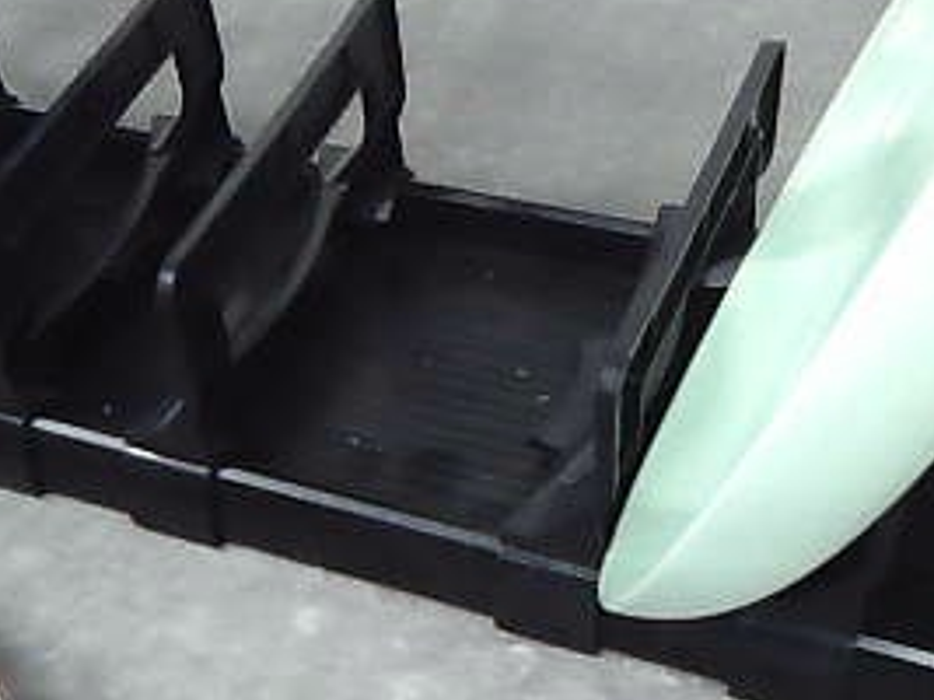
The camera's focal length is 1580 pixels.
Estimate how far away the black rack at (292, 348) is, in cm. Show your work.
Physical size ≈ 12.6 cm
Opposite edges: (255, 549), (398, 36)
Apparent size = √((398 − 255)² + (549 − 36)²) = 533 px
Distance from the camera = focal length × physical size / apparent size = 1580 × 12.6 / 533 = 37.4 cm
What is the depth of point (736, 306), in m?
0.35
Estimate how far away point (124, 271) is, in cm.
38.8
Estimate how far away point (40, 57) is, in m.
0.49
